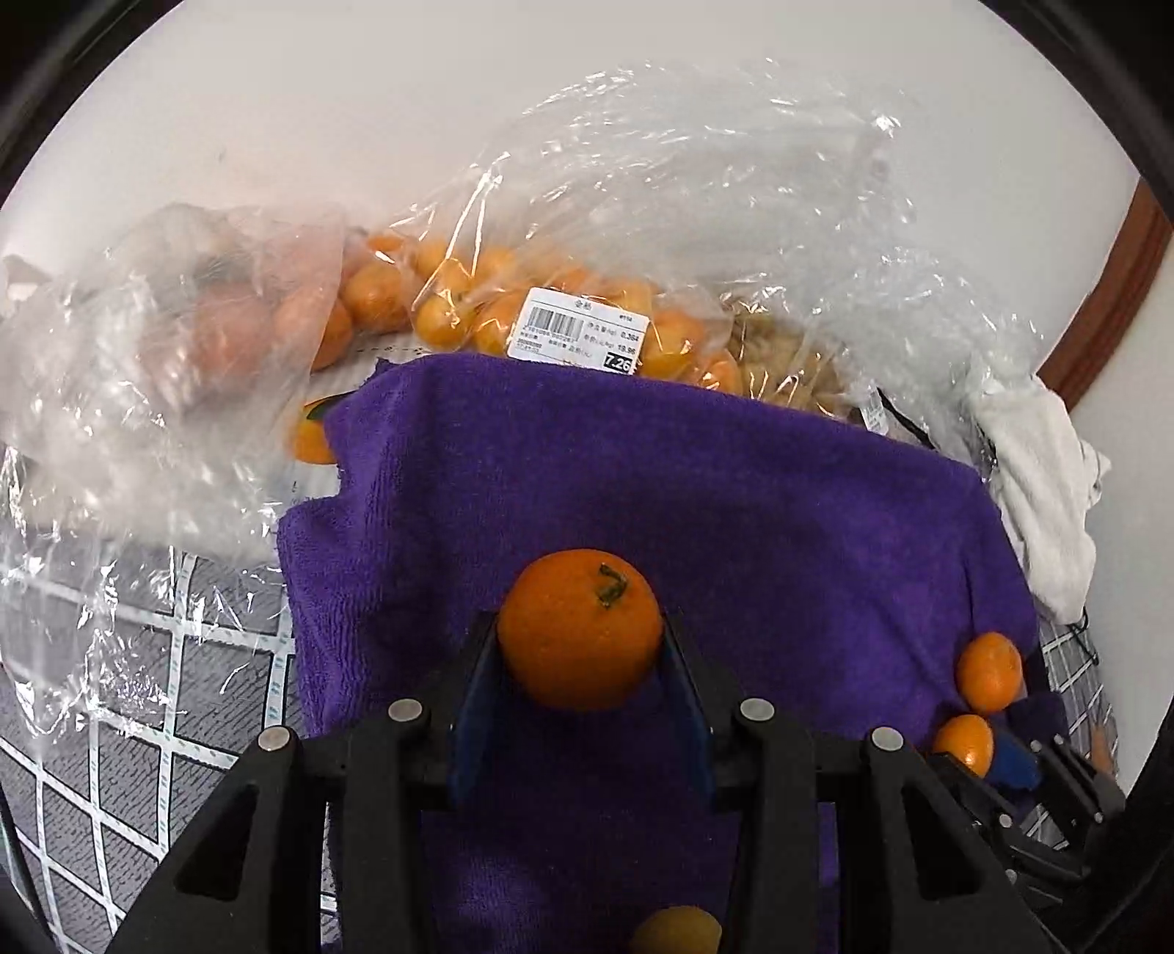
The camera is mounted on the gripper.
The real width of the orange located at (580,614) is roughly 4 centimetres.
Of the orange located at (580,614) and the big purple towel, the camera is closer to the orange.
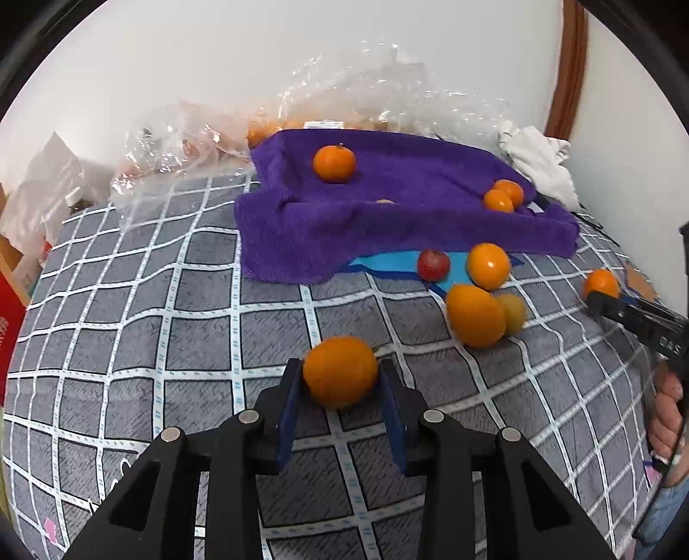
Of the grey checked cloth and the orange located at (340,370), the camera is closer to the orange.
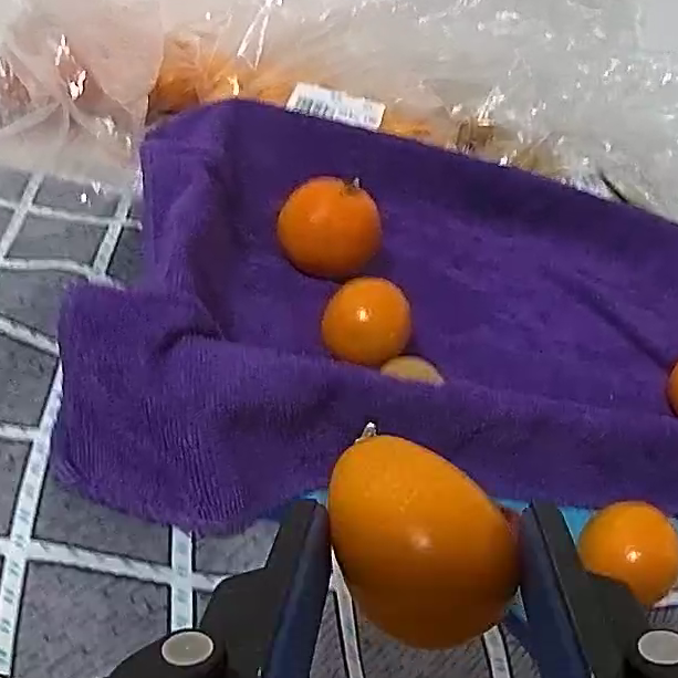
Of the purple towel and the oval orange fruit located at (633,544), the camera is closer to the oval orange fruit.
